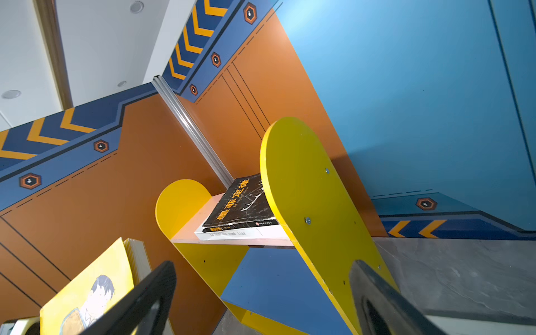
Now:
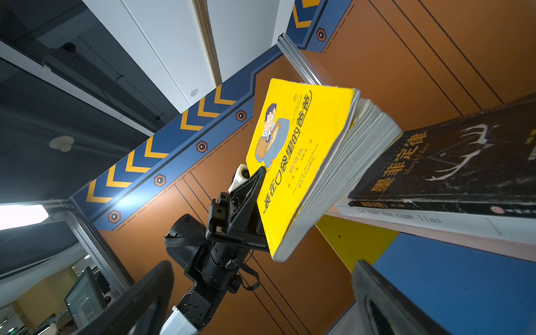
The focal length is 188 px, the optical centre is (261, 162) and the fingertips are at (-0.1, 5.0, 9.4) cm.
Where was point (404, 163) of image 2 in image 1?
[235, 199]
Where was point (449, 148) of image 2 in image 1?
[253, 191]
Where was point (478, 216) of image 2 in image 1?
[254, 228]
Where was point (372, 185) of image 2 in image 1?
[218, 215]
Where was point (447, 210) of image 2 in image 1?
[244, 227]
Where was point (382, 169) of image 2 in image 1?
[224, 204]
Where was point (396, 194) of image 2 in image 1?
[227, 220]
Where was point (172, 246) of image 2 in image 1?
out of view
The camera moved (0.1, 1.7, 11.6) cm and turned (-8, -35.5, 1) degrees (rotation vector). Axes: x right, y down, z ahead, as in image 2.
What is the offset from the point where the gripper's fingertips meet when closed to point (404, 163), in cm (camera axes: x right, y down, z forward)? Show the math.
Match in image 1: (235, 199)
Lens distortion: small
With the camera's turn undone = (235, 199) rotated by (8, 35.5, -1) degrees = (359, 174)
Shift in x = 359 − 404 = -45 px
Pixels from centre = 359 − 261 = 98 px
Depth = (focal length × move right − pixels from centre × move ahead) / shift = (188 × 0.1 − 98 × 11.6) / (-45) = (18.8 − 1136.8) / (-45) = -1118 / (-45) = 24.8 cm
Right of the camera = (x − centre x) × depth / focal length = (404 − 261) × 24.8 / 188 = 18.9 cm
Down from the camera = (y − centre y) × depth / focal length = (163 − 162) × 24.8 / 188 = 0.1 cm
Offset = (right, down, depth) − fingertips = (18.9, 0.1, 24.8) − (-0.1, 5.0, 9.4) = (19.0, -4.9, 15.4) cm
Between the fingers? no
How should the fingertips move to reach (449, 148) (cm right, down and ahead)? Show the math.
Match in image 1: (253, 191)
Lens distortion: small
With the camera's turn undone = (253, 191) rotated by (8, 35.5, -1) degrees = (383, 166)
Shift in x = 383 − 449 = -66 px
Pixels from centre = 383 − 261 = 122 px
Depth = (focal length × move right − pixels from centre × move ahead) / shift = (188 × 0.1 − 122 × 11.6) / (-66) = (18.8 − 1415.2) / (-66) = -1396.4 / (-66) = 21.2 cm
Right of the camera = (x − centre x) × depth / focal length = (449 − 261) × 21.2 / 188 = 21.2 cm
Down from the camera = (y − centre y) × depth / focal length = (148 − 162) × 21.2 / 188 = -1.6 cm
Offset = (right, down, depth) − fingertips = (21.2, -1.6, 21.2) − (-0.1, 5.0, 9.4) = (21.3, -6.6, 11.8) cm
Between the fingers? no
